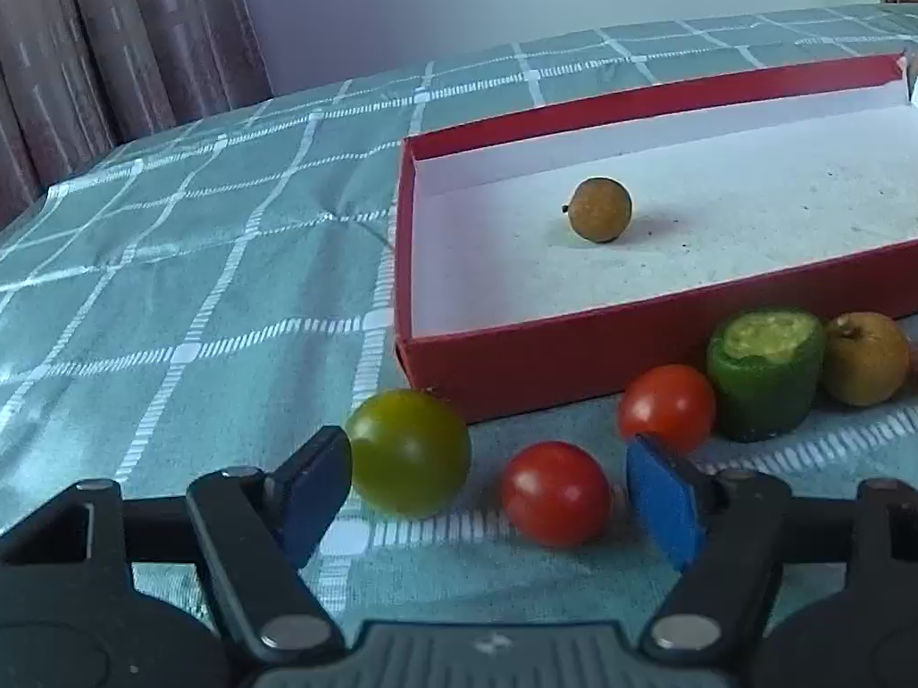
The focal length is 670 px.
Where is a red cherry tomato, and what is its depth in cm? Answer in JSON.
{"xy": [556, 494], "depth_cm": 14.7}
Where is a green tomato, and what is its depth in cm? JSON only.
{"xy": [409, 452], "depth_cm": 16.0}
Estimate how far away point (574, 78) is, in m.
0.514
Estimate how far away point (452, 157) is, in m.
0.348
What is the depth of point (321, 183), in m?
0.405
